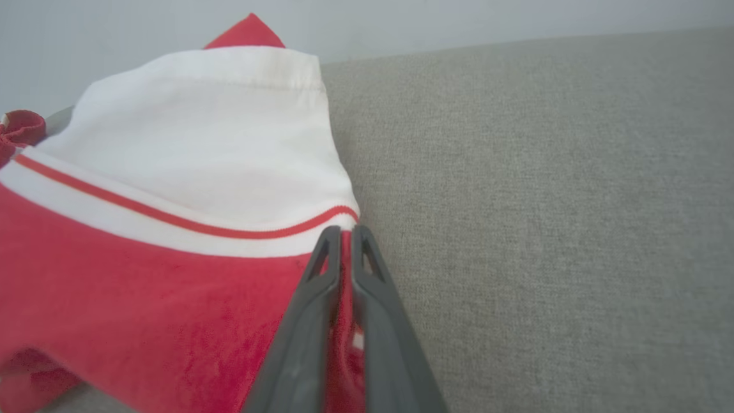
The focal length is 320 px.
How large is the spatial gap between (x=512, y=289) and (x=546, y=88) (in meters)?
0.144

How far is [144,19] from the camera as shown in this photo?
456 millimetres

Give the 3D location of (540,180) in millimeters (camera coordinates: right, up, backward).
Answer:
(86, 13, -157)

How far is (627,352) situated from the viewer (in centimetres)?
10.9

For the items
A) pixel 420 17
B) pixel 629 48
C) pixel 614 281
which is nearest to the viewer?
pixel 614 281

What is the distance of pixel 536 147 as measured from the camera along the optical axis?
0.171 m

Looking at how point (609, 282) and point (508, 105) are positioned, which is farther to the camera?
point (508, 105)

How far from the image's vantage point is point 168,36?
473 mm

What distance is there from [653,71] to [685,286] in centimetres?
15.4

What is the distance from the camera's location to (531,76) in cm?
21.5

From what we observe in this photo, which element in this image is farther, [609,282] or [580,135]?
[580,135]

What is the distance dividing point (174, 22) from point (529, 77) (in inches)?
20.00

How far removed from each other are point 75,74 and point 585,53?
2.721 feet

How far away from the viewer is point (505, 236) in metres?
0.143

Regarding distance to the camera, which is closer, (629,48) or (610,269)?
(610,269)

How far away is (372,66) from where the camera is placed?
0.898ft

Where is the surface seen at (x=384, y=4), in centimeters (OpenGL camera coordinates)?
(2.1, 25.3, -38.4)

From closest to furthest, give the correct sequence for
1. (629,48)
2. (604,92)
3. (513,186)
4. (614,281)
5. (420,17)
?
(614,281) < (513,186) < (604,92) < (629,48) < (420,17)

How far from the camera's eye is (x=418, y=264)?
143mm

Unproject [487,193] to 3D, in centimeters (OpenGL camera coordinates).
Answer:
(6.0, 0.6, -15.8)

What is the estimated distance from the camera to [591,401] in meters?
0.103

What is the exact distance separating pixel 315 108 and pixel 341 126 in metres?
0.065

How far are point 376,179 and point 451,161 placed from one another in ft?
0.141
